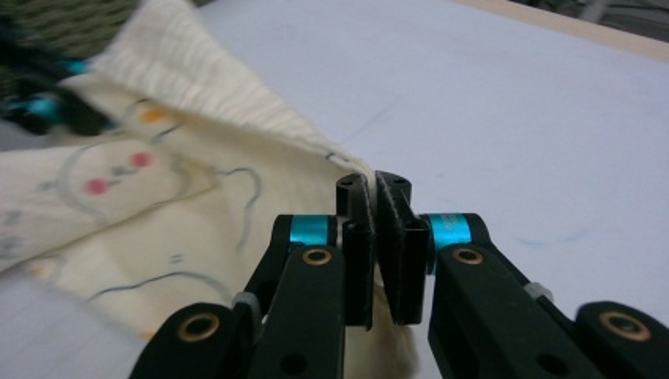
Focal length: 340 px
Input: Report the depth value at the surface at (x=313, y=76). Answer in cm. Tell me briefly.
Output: Around 26.6 centimetres.
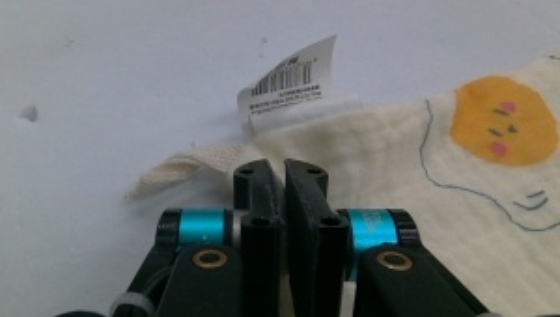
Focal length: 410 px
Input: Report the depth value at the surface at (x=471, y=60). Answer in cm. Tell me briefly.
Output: Around 15.9 centimetres.
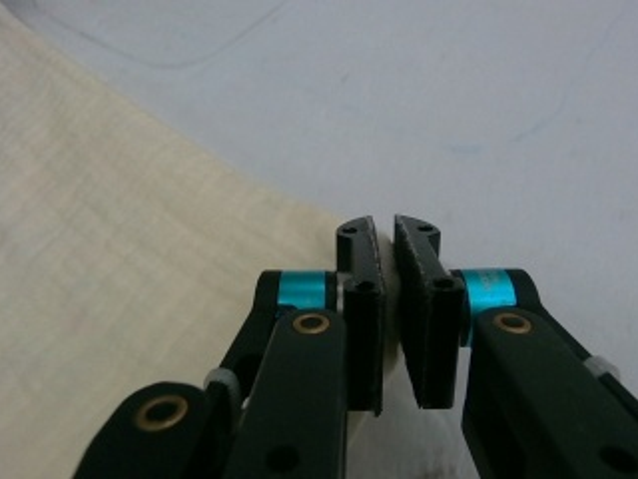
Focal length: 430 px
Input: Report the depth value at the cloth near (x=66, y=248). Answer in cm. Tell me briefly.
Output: Around 14.7 centimetres.
